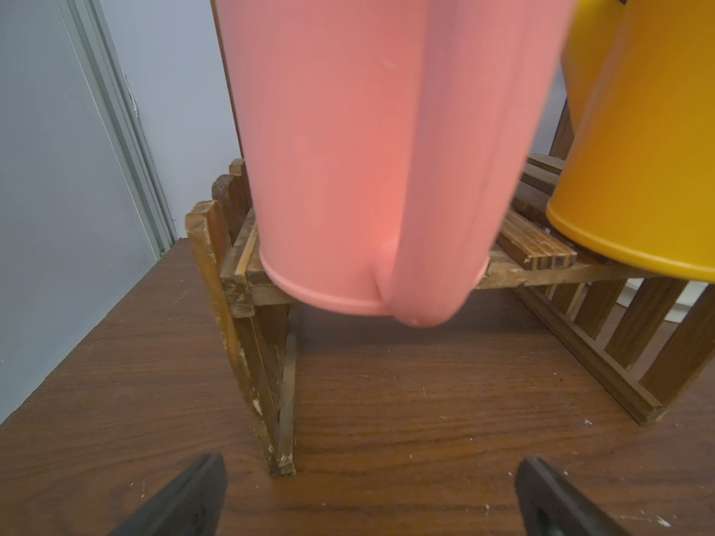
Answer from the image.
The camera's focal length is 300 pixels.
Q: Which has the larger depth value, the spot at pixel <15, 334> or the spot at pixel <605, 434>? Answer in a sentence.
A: Comparing the spot at pixel <15, 334> with the spot at pixel <605, 434>, the object at greater depth is the spot at pixel <15, 334>.
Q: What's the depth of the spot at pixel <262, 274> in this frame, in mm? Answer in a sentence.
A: The distance between the lens and the spot at pixel <262, 274> is 122 millimeters.
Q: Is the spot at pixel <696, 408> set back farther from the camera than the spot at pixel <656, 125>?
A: yes
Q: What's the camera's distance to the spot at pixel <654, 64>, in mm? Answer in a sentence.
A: Relative to the camera, the spot at pixel <654, 64> sits at a depth of 114 millimeters.
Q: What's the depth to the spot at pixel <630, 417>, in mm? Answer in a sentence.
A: In this image, the depth of the spot at pixel <630, 417> is roughly 245 millimeters.
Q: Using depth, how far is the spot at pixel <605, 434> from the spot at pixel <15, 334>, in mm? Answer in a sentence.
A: The direct distance between the spot at pixel <605, 434> and the spot at pixel <15, 334> works out to 531 millimeters.
